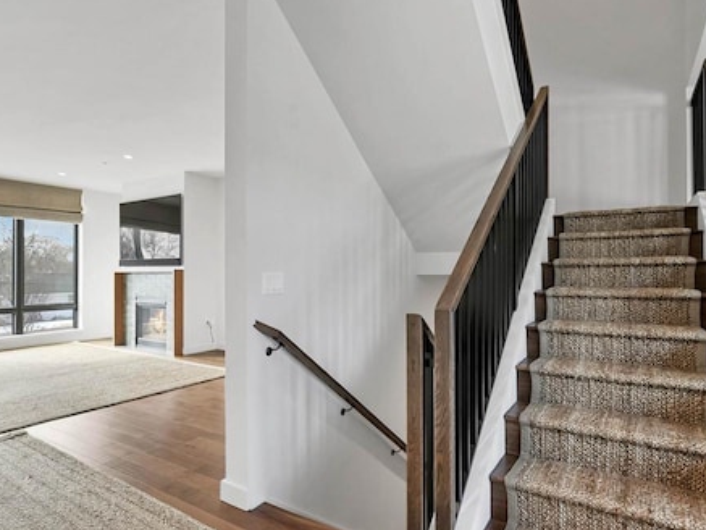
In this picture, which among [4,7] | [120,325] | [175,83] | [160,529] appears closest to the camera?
[160,529]

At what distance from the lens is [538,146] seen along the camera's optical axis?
3.01 m

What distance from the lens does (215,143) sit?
5045mm

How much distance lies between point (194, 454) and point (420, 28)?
279 cm

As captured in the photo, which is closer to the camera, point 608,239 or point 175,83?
point 608,239

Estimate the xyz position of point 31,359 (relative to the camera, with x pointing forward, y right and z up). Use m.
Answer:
(5.81, -4.12, -1.22)

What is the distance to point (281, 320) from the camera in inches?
96.3

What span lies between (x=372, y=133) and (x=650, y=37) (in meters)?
2.44

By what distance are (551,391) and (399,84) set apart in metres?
1.80

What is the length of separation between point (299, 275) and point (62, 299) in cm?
642

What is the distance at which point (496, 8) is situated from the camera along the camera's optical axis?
2.53 meters

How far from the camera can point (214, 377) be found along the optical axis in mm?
5028

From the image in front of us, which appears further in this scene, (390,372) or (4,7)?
(390,372)

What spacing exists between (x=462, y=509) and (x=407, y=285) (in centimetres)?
233

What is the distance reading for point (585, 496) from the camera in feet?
5.00

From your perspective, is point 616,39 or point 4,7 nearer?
point 4,7

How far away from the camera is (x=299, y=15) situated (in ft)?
8.17

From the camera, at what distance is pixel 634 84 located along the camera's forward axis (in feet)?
12.3

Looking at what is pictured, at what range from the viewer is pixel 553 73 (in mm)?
3993

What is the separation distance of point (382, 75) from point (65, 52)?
6.83 feet

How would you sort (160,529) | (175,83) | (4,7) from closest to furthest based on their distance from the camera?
(160,529), (4,7), (175,83)

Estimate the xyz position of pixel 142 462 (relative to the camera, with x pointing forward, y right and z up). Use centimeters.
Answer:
(271, -127, -120)

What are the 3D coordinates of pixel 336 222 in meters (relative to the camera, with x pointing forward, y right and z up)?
(2.90, -0.10, 0.26)
